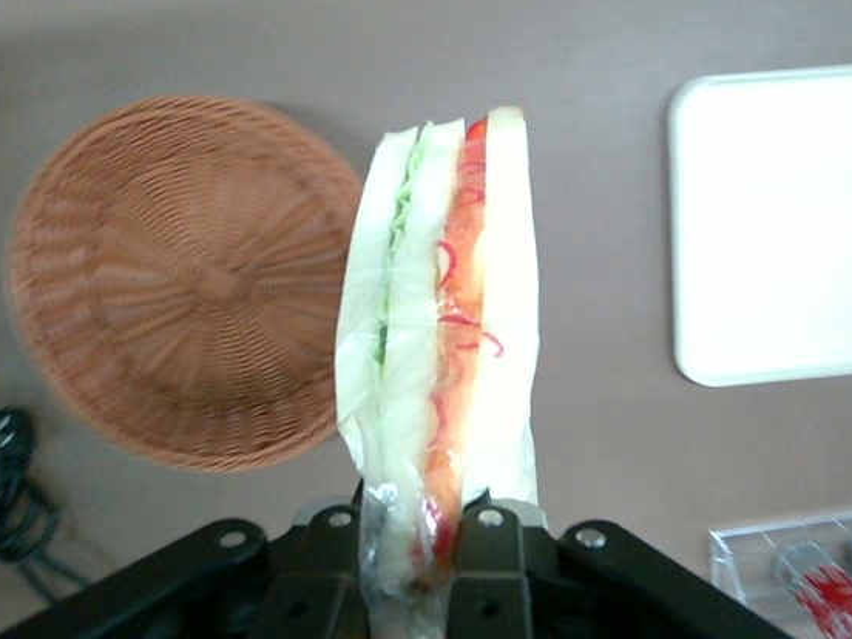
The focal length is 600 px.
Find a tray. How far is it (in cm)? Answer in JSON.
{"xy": [821, 216], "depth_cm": 51.4}
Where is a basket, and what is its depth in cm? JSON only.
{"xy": [173, 284], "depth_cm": 49.7}
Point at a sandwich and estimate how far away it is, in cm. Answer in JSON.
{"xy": [440, 360], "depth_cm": 13.6}
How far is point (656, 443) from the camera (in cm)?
55.2
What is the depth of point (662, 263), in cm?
52.0
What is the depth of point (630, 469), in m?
0.56
